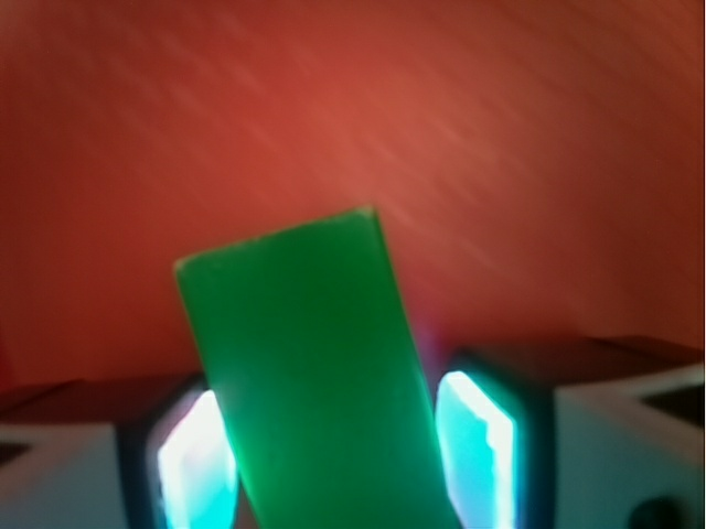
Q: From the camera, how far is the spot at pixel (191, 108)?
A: Roughly 74 millimeters
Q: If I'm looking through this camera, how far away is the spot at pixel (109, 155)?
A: Roughly 75 millimeters
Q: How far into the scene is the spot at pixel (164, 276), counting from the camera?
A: Roughly 77 millimeters
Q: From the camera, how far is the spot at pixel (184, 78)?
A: Roughly 73 millimeters
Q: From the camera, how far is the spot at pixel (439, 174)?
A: Roughly 73 millimeters
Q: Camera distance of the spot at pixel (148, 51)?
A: Roughly 72 millimeters
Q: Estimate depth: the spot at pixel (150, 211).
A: Roughly 76 millimeters
